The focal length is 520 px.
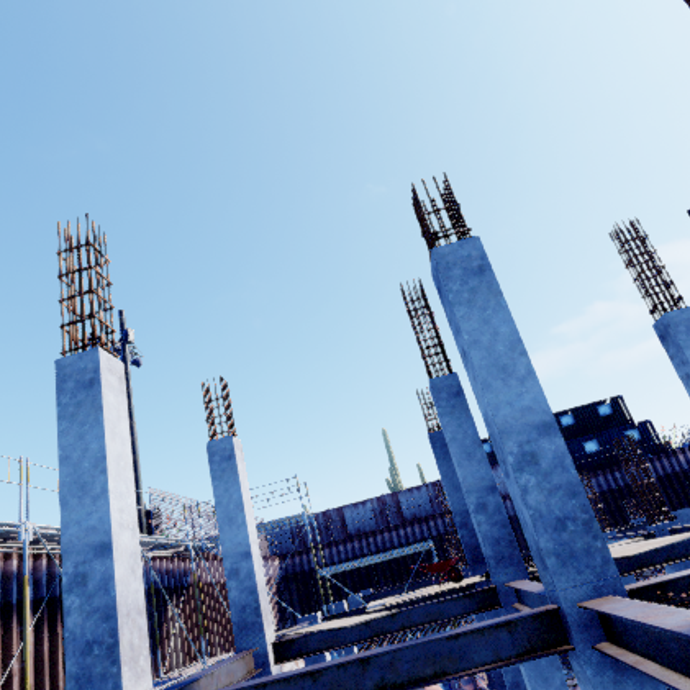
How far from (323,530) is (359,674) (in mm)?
32615

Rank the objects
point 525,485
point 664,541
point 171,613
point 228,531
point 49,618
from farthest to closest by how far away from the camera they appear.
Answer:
1. point 171,613
2. point 49,618
3. point 228,531
4. point 664,541
5. point 525,485

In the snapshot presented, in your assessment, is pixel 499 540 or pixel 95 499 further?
pixel 499 540

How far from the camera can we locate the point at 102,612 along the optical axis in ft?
17.8

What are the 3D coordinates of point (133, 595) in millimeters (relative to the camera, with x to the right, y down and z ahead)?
(-2393, 2849, 5796)

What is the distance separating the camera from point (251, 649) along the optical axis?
30.8 ft

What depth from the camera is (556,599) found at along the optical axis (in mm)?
5031

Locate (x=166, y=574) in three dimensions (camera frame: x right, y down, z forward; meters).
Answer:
(-6.58, 8.48, 18.89)

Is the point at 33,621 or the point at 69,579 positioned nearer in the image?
the point at 69,579

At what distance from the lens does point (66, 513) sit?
19.4ft

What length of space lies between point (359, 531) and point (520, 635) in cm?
3240

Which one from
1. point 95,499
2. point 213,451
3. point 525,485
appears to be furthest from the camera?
point 213,451

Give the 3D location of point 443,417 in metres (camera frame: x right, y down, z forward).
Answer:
(2.02, 1.51, 10.76)

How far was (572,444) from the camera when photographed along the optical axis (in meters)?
36.1

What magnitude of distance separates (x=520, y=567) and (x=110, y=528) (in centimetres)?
721

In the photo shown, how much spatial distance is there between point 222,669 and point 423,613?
376 cm

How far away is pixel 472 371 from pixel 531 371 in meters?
0.64

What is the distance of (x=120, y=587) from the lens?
5600 millimetres

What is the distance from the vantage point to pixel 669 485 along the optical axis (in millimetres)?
32017

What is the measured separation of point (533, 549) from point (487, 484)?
4.77 meters

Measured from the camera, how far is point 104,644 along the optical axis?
209 inches

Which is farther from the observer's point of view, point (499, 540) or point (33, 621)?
point (33, 621)

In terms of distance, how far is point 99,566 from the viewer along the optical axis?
18.4 feet
